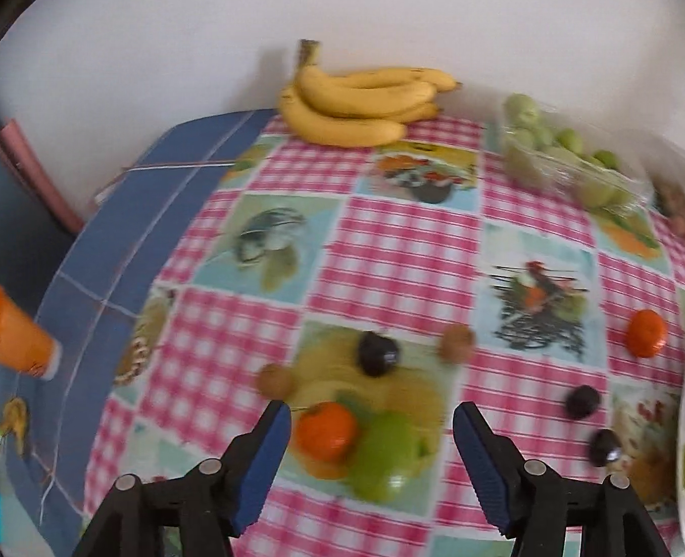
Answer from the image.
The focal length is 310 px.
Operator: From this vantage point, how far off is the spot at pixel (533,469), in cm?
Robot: The spot at pixel (533,469) sits about 6.1 centimeters away.
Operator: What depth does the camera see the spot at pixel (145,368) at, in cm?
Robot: I'd say 22.6 centimeters.
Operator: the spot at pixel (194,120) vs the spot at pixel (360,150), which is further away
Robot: That would be the spot at pixel (194,120).
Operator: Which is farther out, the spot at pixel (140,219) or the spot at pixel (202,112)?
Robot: The spot at pixel (202,112) lies farther out.
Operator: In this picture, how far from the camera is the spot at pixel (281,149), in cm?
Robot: Maybe 36.7 centimeters.
